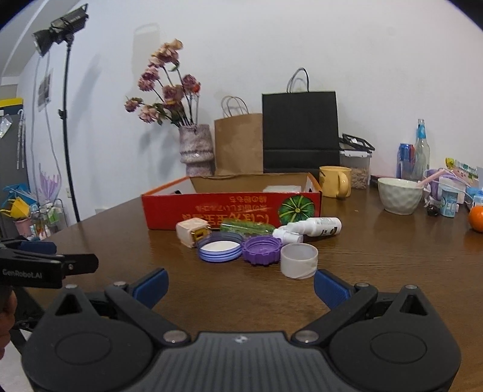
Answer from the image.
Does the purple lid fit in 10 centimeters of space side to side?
Yes.
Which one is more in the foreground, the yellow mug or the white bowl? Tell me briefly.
Going with the white bowl.
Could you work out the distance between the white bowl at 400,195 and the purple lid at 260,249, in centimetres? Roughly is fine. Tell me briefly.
roughly 34 centimeters
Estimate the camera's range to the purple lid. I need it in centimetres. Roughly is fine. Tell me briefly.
Approximately 28 centimeters.
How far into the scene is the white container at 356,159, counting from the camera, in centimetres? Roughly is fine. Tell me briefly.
64 centimeters.
